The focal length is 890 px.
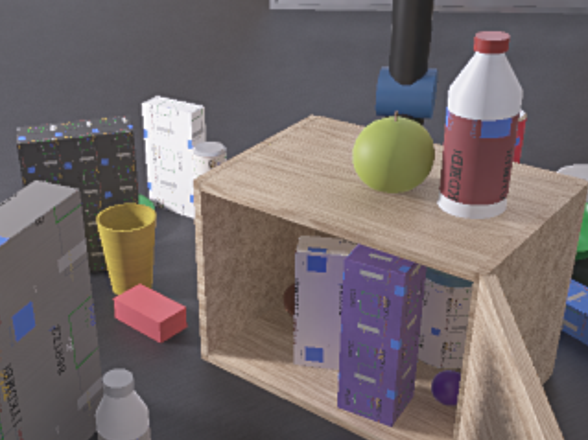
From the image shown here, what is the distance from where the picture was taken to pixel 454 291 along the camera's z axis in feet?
3.453

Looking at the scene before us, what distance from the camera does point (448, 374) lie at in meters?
1.035

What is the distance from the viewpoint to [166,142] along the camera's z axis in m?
1.429

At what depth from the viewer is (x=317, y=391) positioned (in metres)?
1.064

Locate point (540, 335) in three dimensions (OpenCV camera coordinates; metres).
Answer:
(0.264, 0.128, 1.037)

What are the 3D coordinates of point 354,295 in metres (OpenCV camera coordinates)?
(0.061, 0.079, 0.958)

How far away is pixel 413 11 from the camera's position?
1.312 meters

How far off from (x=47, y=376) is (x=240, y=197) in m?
0.283

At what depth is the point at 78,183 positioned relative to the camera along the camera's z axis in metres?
1.240

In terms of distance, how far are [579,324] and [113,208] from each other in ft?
2.045

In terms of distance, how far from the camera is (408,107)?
1.376 meters

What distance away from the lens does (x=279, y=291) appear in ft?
4.005
